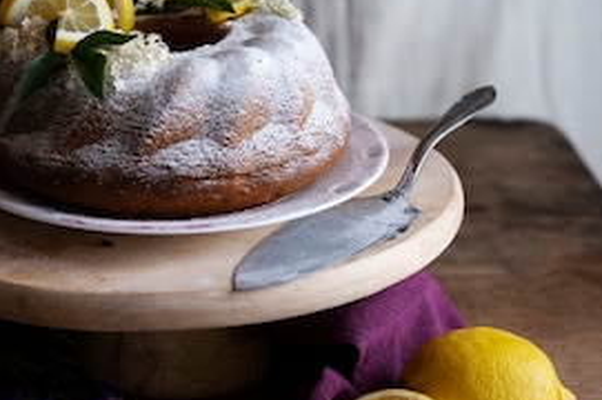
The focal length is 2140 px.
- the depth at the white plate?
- Its depth is about 1117 millimetres.
